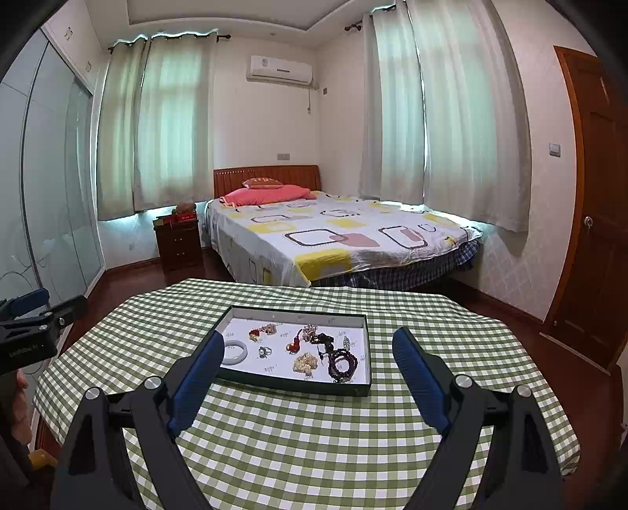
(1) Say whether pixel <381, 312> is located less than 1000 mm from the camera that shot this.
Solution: Yes.
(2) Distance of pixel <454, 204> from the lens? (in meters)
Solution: ~1.423 m.
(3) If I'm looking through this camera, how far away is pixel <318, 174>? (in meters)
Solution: ~2.956 m.
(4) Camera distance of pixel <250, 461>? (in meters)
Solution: ~0.237 m.
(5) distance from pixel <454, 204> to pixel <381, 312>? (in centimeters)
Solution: ~134.2 cm.
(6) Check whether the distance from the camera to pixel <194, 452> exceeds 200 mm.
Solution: Yes.
